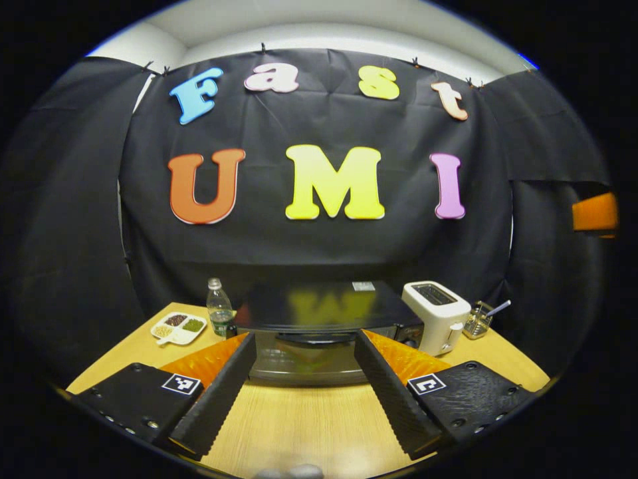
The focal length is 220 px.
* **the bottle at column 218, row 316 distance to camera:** 432 millimeters
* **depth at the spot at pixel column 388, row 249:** 712 millimeters
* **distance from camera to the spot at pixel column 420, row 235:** 714 millimeters
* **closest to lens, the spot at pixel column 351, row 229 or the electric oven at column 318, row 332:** The electric oven at column 318, row 332
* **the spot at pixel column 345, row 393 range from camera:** 319 millimeters
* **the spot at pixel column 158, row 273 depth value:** 655 millimeters
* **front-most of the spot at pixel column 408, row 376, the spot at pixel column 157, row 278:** The spot at pixel column 408, row 376
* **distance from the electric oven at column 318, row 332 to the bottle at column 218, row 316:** 281 millimeters
